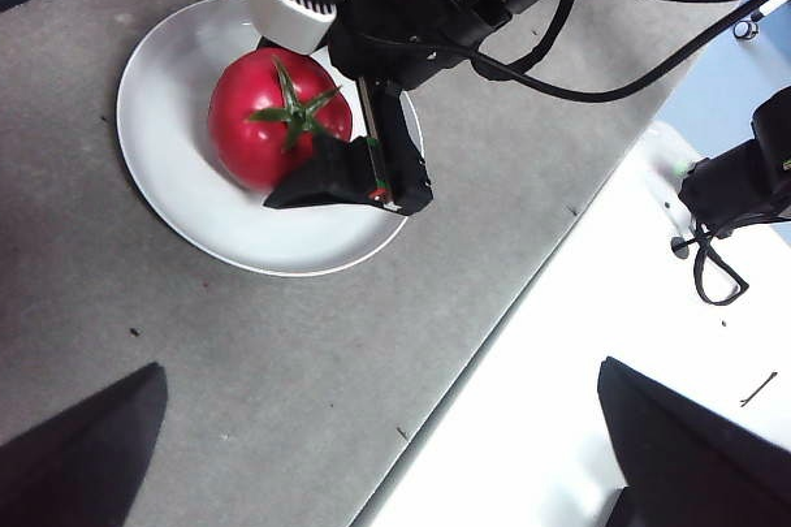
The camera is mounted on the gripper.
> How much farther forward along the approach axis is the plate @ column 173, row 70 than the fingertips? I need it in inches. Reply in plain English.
Along where the gripper points, the separation between its tips and the plate @ column 173, row 70 is 10.4 inches.
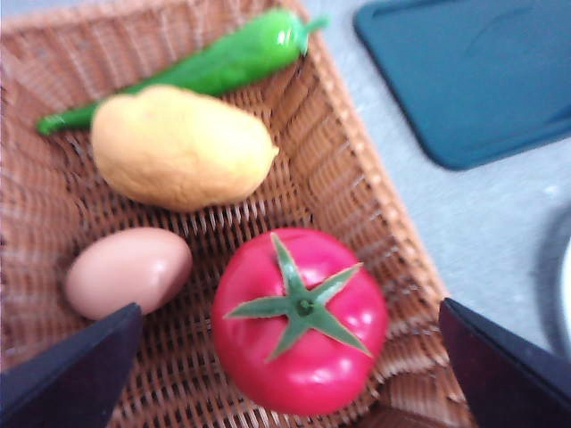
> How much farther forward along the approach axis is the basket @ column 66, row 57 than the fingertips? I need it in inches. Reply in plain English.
Along where the gripper points, the separation between its tips and the basket @ column 66, row 57 is 6.3 inches.
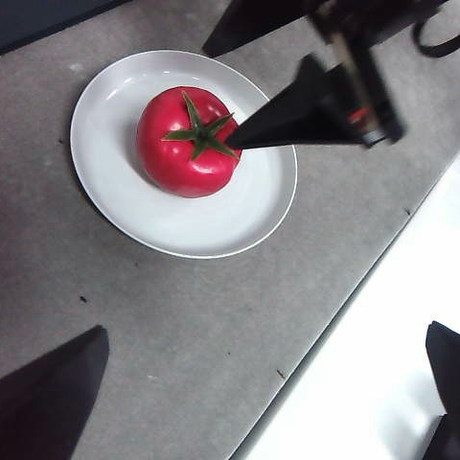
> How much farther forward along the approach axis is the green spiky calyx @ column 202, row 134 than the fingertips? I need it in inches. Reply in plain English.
Along where the gripper points, the separation between its tips and the green spiky calyx @ column 202, row 134 is 8.5 inches.
